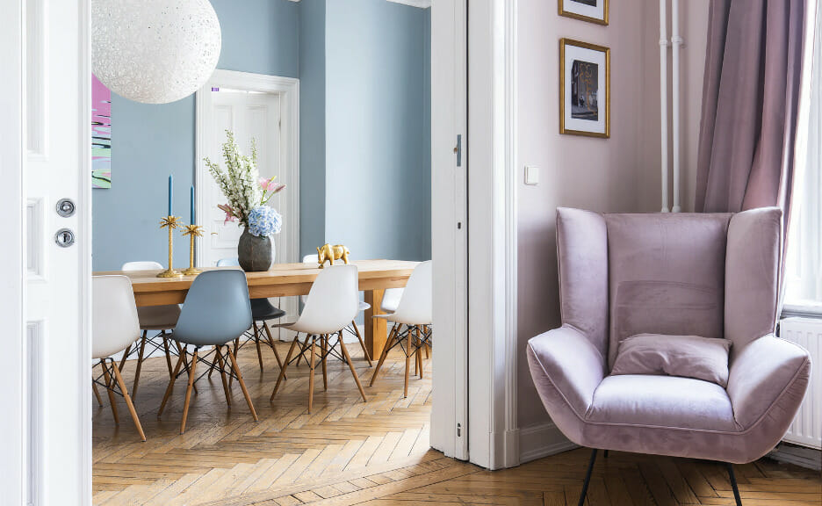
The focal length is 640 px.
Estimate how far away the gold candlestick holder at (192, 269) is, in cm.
335.7
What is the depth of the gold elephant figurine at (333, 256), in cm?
392.0
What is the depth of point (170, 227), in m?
3.270
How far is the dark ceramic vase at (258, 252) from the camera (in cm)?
349.8
